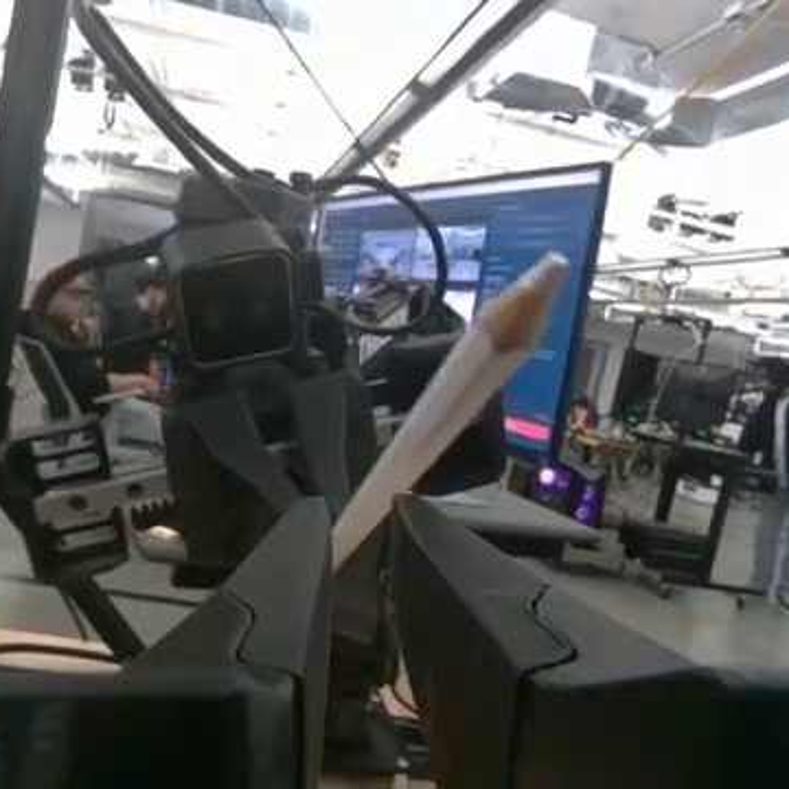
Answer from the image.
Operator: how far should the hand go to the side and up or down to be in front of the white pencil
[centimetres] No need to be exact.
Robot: 1 cm right; 3 cm up
